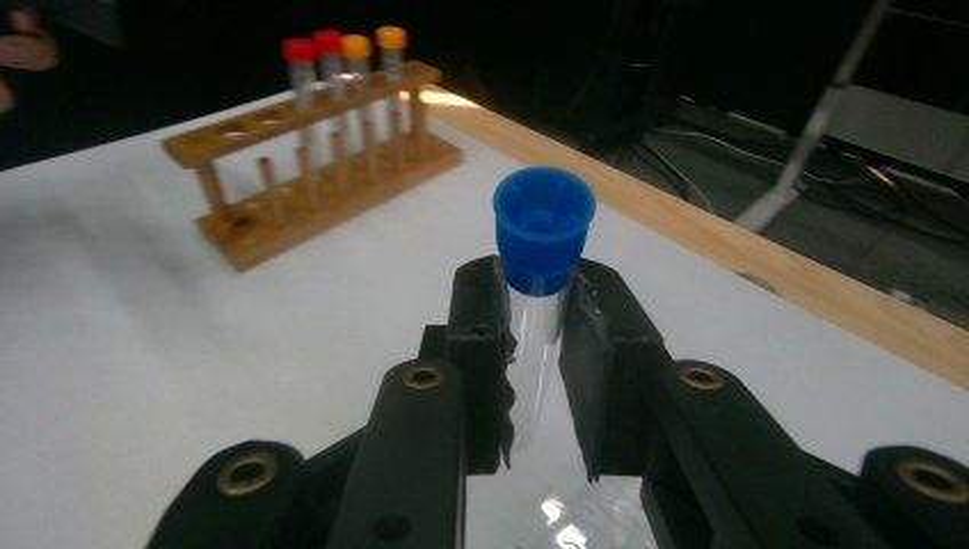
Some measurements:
(1) I'm about to grab the blue cap at <542, 197>. How wide is it?
Solution: 13 mm.
(2) whats closer to the camera the blue cap at <542, 197> or the red cap at <298, 46>
Solution: The blue cap.
(3) Based on this photo, what's the distance between the red cap at <298, 46> and the blue cap at <542, 197>?
Solution: 358 mm.
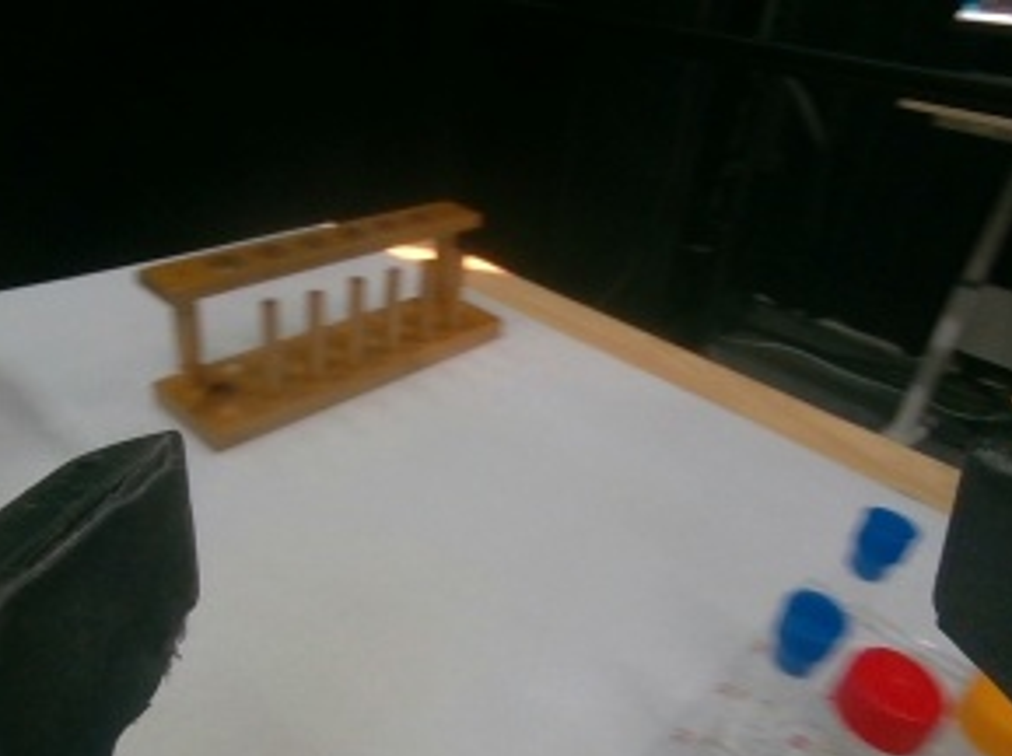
(4) whats closer to the camera the blue cap at <814, 621> or the wooden tube rack at <253, 393>
Solution: The blue cap.
(5) Based on this photo, what's the distance between the blue cap at <814, 621> and the wooden tube rack at <253, 393>?
Solution: 340 mm.
